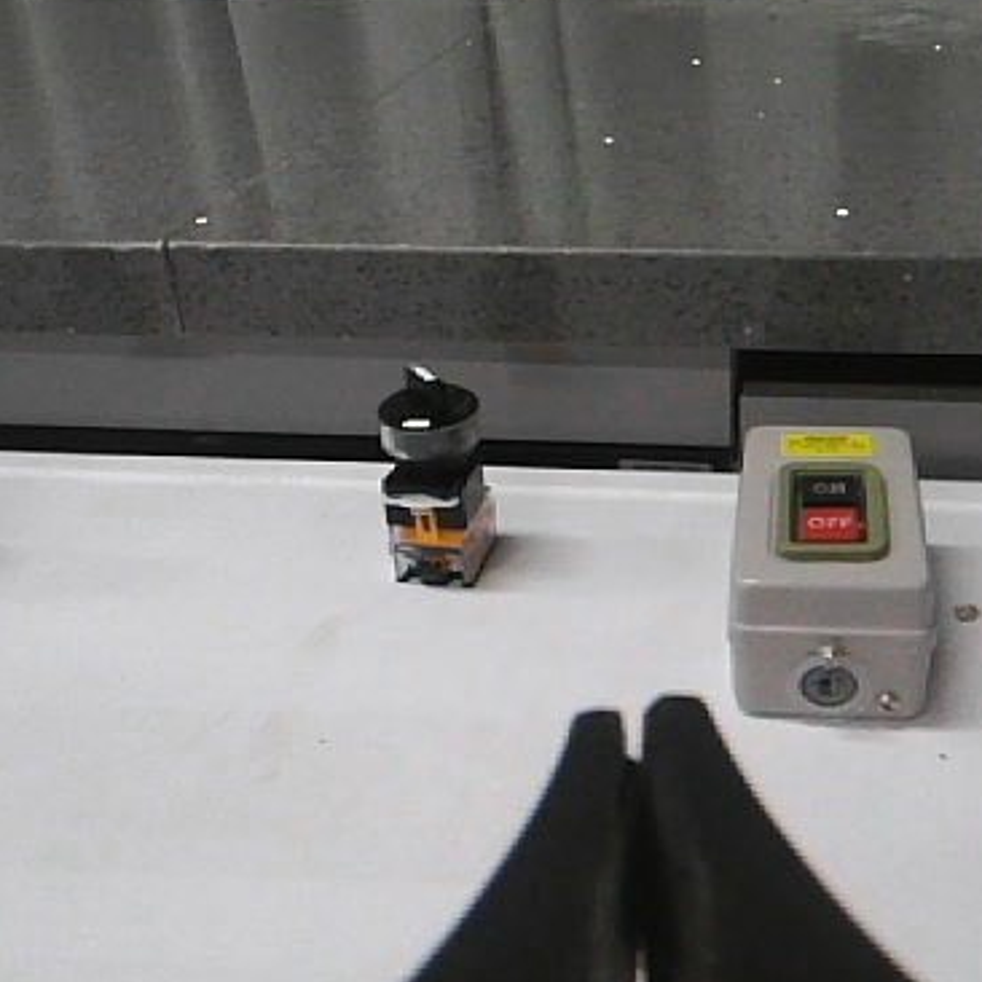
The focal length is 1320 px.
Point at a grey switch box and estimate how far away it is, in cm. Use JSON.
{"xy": [830, 570], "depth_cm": 37.9}
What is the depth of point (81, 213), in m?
0.558
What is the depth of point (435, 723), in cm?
40.4
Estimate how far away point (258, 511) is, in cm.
52.5
